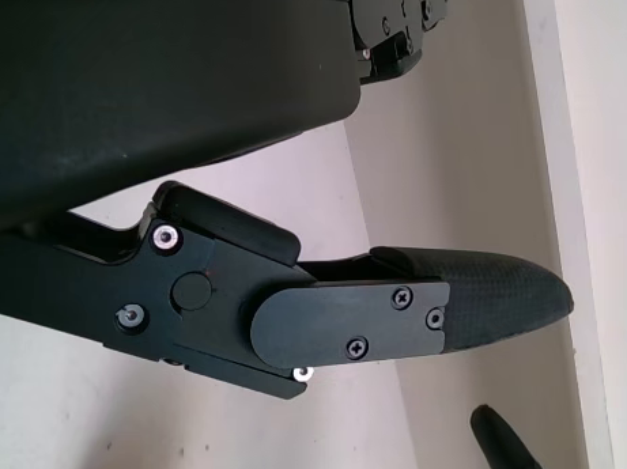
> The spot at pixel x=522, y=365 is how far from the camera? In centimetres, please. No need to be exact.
54 cm
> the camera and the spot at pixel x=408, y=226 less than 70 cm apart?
Yes
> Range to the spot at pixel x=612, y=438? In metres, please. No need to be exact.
0.55 m
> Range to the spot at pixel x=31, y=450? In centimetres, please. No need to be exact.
19 cm
